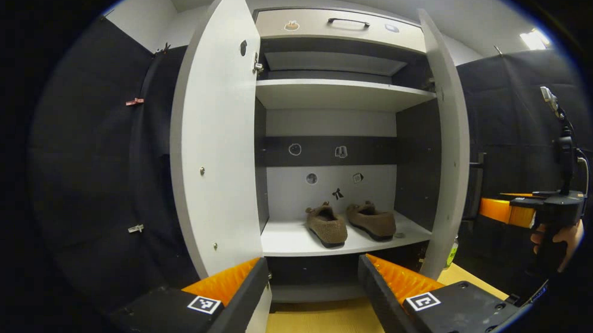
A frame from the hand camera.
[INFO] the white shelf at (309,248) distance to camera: 17 inches
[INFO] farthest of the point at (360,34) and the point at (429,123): the point at (429,123)
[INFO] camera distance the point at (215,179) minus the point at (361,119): -18 inches
